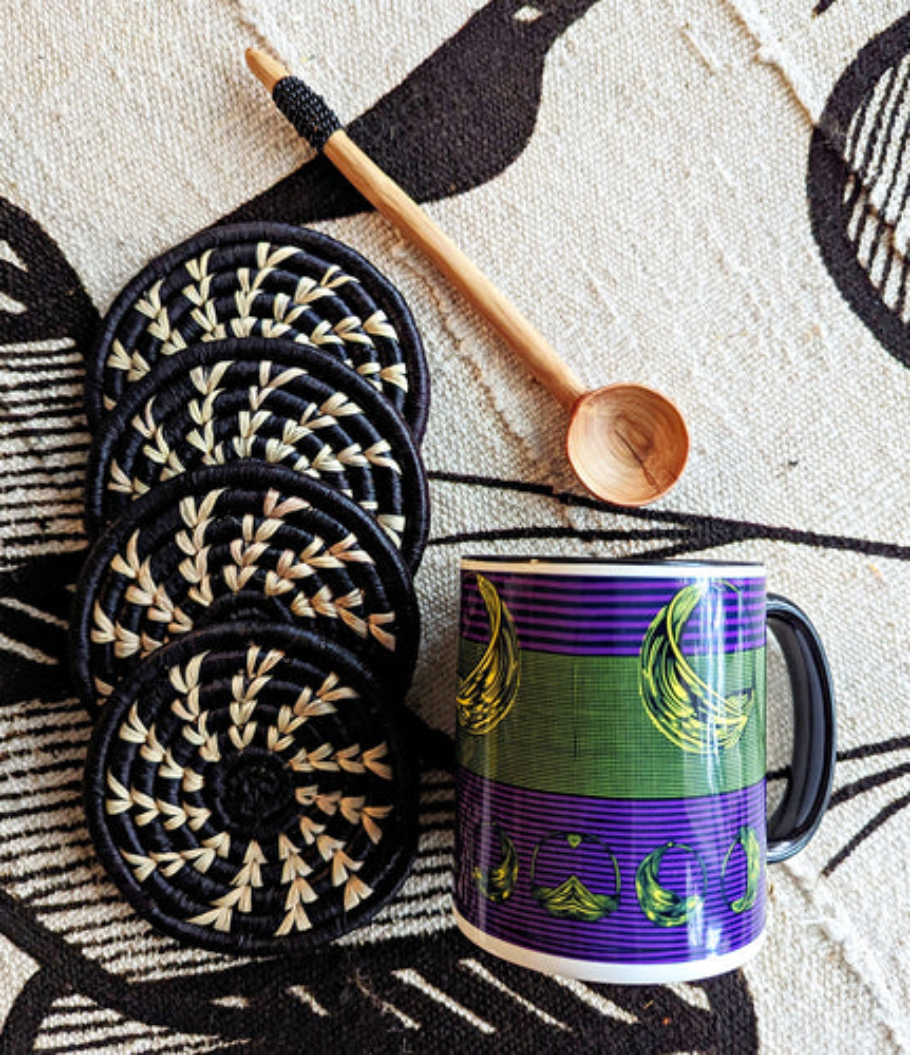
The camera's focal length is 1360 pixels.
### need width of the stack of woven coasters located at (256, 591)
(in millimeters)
roughly 98 mm

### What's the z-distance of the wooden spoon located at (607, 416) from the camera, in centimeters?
roughly 42.2 cm

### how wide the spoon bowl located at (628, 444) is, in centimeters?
roughly 3.7 cm

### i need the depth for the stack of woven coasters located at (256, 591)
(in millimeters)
roughly 397 mm

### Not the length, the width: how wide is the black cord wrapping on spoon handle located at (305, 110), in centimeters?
roughly 1.2 cm

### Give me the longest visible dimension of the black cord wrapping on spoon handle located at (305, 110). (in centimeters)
roughly 2.3 cm

